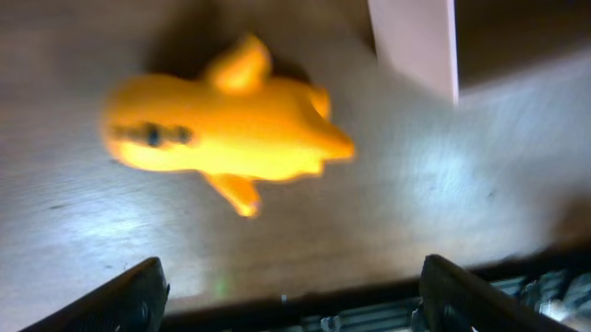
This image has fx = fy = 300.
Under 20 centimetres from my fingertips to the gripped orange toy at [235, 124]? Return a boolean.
True
